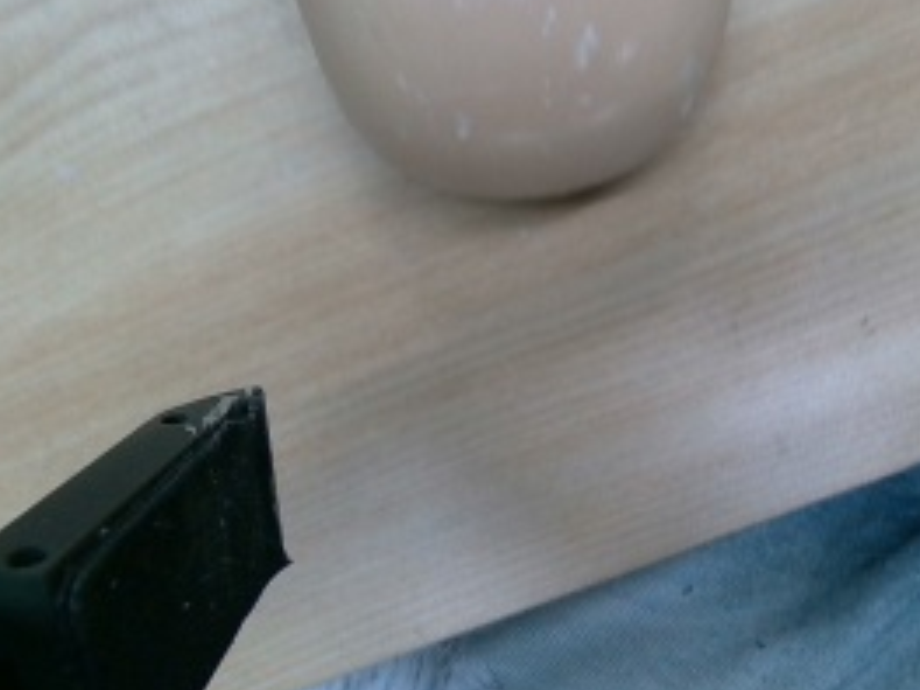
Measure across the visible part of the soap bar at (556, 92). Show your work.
Actual size ~ 4.8 cm
Edge pixels: (334, 92), (697, 92)
Apparent size = 697 - 334 = 363 px
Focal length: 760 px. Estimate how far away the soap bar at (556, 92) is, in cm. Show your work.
Depth = focal length * actual size / apparent size = 760 * 4.8 / 363 = 10.0 cm
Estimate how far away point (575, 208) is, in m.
0.121
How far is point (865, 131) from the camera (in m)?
0.119
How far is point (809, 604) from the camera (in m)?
0.214
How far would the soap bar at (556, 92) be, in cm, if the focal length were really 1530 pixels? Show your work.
Depth = focal length * actual size / apparent size = 1530 * 4.8 / 363 = 20.2 cm
